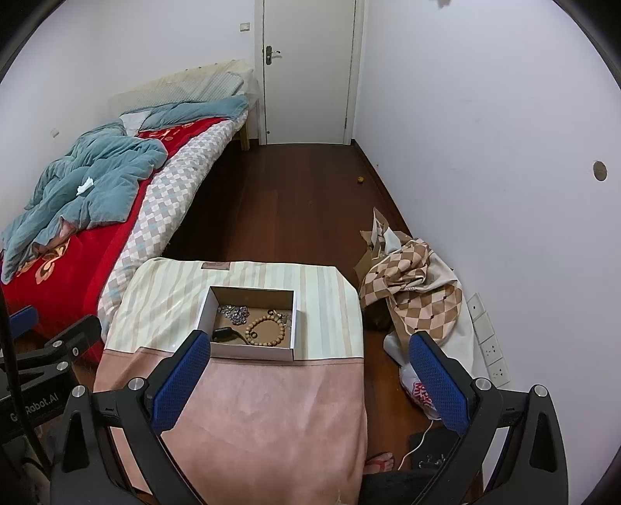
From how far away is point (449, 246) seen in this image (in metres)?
0.886

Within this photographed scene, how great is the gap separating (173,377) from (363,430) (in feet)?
1.414

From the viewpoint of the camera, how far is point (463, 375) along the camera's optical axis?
2.80 inches

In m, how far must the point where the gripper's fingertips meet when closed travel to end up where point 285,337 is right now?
0.354

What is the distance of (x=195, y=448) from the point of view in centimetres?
29.7

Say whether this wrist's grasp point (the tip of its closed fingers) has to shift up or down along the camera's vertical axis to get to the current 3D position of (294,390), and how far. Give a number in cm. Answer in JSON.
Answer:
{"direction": "down", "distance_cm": 19.3}

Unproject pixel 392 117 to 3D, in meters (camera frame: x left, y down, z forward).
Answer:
(-0.538, -0.940, 1.266)

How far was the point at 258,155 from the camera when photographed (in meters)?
2.018

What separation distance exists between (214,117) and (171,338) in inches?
62.46

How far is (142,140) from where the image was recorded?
830mm

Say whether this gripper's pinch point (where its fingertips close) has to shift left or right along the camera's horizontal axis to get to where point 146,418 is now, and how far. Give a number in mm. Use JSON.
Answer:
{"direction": "left", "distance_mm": 52}

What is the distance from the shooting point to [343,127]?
82.80 inches

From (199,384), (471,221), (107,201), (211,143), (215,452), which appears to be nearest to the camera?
(215,452)

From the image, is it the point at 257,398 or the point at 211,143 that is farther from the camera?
the point at 211,143

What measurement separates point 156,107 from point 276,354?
2433mm

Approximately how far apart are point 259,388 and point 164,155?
103.2 cm

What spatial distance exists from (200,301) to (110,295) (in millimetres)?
277

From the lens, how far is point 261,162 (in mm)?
1915

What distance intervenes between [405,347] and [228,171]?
1807 mm

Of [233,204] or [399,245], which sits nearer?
[399,245]

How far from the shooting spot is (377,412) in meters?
0.724

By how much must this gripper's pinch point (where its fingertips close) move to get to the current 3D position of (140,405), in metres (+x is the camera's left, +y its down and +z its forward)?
(0.058, 0.011, -0.074)

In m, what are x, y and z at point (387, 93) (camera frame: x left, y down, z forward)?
(-0.528, -1.143, 1.237)

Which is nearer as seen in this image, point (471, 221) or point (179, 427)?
point (179, 427)

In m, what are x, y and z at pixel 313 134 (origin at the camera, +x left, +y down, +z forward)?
(-0.041, -1.297, 2.163)

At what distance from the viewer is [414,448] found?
602mm

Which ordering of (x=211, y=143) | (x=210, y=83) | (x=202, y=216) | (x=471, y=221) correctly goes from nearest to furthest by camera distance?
(x=471, y=221) → (x=211, y=143) → (x=202, y=216) → (x=210, y=83)
